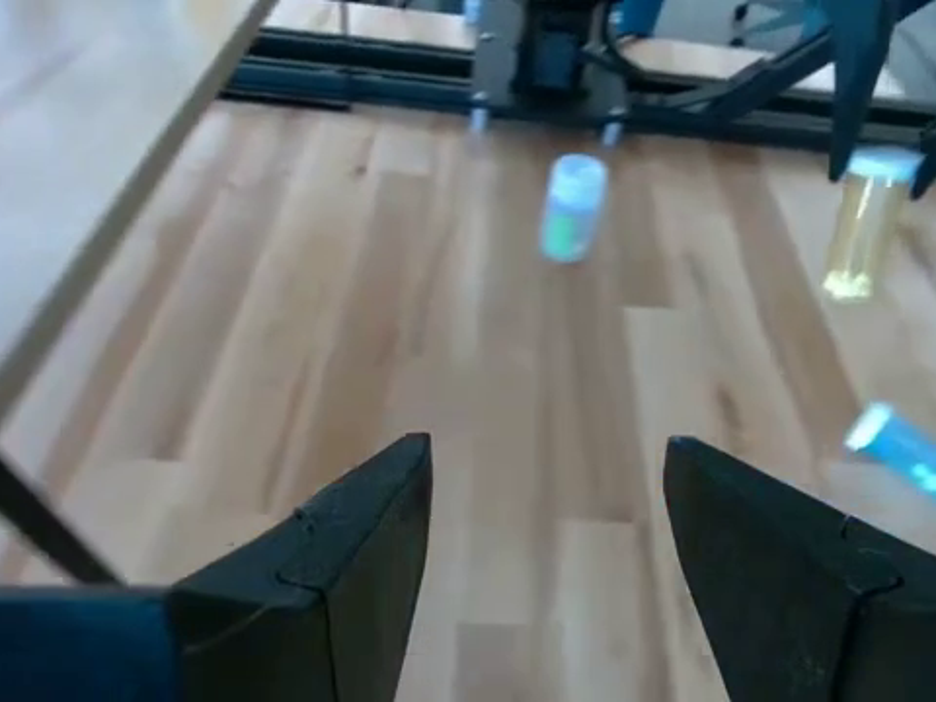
Input: How long is the pale blue translucent bottle at 580,172 physically? Tell me briefly.
Output: It measures roughly 0.064 m.
Input: With the gripper opened to 0.014 m, will the pale blue translucent bottle at 580,172 fit between the fingers? (yes/no)
Output: no
